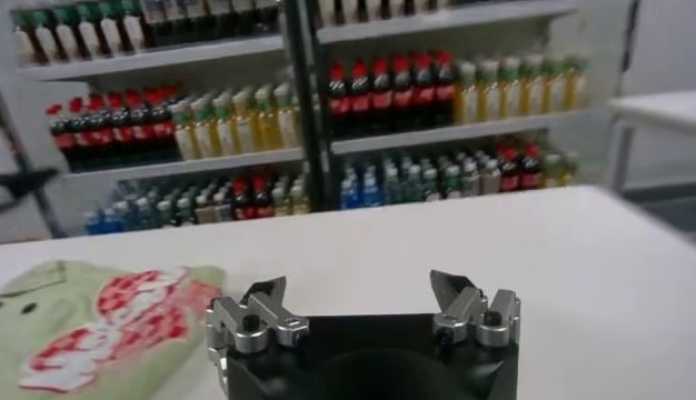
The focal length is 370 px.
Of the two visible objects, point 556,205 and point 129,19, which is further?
point 129,19

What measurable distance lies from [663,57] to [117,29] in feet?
7.446

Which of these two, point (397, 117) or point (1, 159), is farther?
point (1, 159)

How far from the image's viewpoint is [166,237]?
22.37 inches

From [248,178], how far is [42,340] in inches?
42.14

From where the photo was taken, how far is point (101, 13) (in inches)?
45.89

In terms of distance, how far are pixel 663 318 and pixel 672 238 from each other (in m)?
0.149

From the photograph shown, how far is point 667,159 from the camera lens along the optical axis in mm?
1905

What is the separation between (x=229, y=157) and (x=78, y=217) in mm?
723

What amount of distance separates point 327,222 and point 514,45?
134.4cm

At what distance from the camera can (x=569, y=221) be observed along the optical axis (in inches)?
18.27

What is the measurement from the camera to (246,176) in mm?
1427

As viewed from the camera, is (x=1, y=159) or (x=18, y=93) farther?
(x=1, y=159)

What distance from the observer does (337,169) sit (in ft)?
4.415

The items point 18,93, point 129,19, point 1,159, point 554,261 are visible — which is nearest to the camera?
point 554,261

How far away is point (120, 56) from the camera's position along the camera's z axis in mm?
1196

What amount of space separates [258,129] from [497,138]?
36.06 inches

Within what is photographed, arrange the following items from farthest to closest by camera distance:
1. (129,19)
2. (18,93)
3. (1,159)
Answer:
(1,159)
(18,93)
(129,19)

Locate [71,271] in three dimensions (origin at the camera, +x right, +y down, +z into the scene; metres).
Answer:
(-0.382, 0.099, 0.501)

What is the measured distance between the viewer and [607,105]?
3.449 feet

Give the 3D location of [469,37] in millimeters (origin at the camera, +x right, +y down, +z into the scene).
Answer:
(489, -653, 1450)

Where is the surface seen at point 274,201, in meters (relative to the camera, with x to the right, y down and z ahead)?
(-0.274, 0.006, 1.356)

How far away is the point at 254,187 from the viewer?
4.525ft
